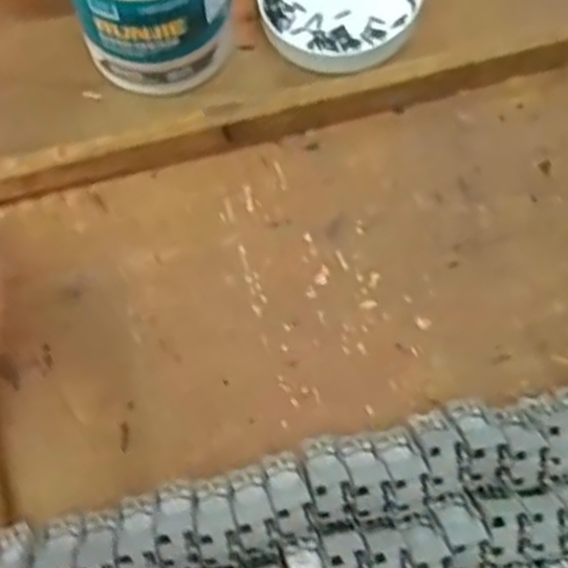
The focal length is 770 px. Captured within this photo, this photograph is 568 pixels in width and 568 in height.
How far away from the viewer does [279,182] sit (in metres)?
0.548

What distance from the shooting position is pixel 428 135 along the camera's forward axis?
56.2 cm

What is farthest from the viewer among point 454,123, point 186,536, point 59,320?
point 454,123

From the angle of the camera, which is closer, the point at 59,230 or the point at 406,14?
the point at 59,230

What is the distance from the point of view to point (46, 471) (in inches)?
19.27

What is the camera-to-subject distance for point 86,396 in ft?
1.668

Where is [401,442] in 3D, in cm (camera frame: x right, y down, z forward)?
(7.5, 10.2, 48.4)

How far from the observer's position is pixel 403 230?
0.543m

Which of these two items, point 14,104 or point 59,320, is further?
point 14,104

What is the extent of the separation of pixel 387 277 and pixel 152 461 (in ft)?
0.666

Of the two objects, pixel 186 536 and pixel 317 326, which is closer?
pixel 186 536

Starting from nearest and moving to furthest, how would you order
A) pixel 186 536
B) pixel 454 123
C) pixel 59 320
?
pixel 186 536
pixel 59 320
pixel 454 123

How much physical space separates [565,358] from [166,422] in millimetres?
273

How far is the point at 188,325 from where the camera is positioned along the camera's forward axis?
1.717 feet

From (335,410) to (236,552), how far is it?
118mm

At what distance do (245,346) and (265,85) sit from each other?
8.15 inches

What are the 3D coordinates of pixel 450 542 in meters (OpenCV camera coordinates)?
(0.098, 0.152, 0.441)

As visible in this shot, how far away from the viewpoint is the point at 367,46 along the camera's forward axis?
0.605 m

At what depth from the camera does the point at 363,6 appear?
2.027 feet

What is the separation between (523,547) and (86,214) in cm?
35.7

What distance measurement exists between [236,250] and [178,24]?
0.508ft

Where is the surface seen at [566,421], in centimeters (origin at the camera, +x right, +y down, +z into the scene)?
(17.2, 8.5, 46.6)

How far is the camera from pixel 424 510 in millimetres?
459
